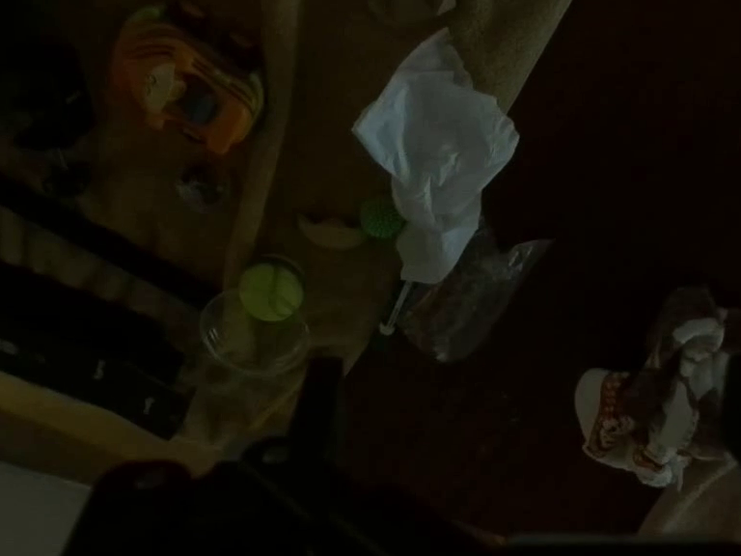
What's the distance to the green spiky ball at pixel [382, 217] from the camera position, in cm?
63.1 centimetres
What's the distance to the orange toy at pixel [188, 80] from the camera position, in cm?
54.3 centimetres
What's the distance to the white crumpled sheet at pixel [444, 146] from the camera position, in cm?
57.0 centimetres
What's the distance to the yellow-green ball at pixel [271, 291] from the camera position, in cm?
64.7 centimetres
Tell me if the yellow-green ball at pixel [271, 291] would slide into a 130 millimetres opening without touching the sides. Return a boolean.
true
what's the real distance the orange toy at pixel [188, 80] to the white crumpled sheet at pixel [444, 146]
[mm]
205 millimetres
